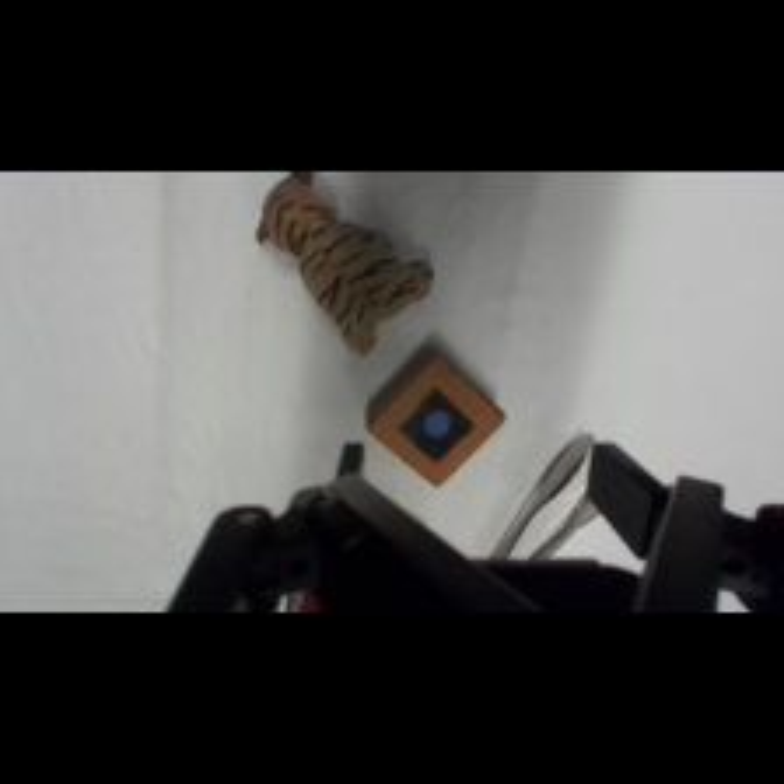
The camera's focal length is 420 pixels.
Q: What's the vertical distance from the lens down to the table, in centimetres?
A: 38.6 centimeters
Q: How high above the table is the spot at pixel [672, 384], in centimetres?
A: 0.0 centimeters
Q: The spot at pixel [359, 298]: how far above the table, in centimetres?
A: 8.2 centimeters
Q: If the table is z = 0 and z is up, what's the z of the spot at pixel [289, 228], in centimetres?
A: 3.7 centimeters
